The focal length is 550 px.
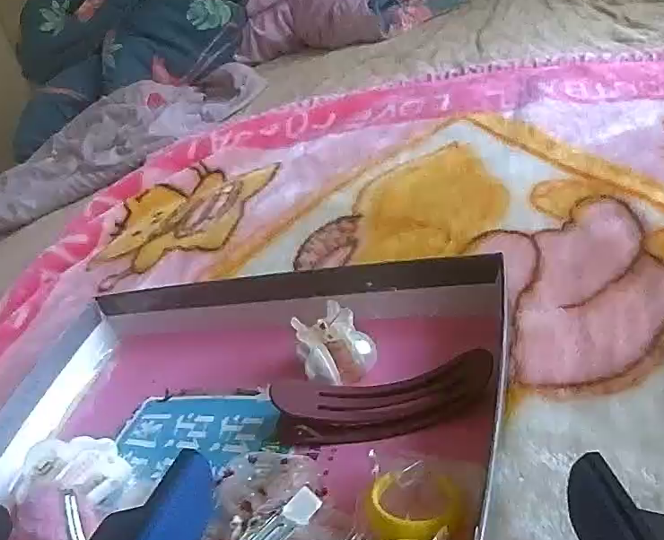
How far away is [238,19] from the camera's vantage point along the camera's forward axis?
3.942 ft

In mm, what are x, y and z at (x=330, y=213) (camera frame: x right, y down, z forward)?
(-1, -46, 449)

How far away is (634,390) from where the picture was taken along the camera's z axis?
21.8cm

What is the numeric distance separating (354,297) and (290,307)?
0.143ft

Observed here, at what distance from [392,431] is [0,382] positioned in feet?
1.201

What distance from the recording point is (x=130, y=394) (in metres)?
0.344

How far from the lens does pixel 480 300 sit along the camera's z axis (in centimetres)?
28.9

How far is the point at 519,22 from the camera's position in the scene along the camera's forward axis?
91.4 centimetres

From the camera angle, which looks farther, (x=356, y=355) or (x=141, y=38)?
(x=141, y=38)

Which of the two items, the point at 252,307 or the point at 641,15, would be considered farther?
the point at 641,15

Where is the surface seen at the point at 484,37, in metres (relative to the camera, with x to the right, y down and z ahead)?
(0.256, -0.411, 0.878)

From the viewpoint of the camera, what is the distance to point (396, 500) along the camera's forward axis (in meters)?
0.194

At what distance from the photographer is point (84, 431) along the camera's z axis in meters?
0.327

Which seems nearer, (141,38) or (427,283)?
(427,283)

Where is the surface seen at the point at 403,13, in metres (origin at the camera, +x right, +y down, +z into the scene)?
(0.145, -0.575, 1.129)

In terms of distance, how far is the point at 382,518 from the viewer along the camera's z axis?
0.183 meters

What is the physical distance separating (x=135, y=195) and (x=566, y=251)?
505 mm

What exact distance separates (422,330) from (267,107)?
2.308 feet

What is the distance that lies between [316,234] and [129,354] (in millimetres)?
169

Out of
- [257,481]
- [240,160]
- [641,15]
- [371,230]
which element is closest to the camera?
[257,481]

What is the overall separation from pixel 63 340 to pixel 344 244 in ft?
0.721

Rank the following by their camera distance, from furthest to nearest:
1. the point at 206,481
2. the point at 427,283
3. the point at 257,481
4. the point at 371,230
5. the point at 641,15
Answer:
the point at 641,15, the point at 371,230, the point at 427,283, the point at 257,481, the point at 206,481

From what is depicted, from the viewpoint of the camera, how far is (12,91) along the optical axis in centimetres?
249.8
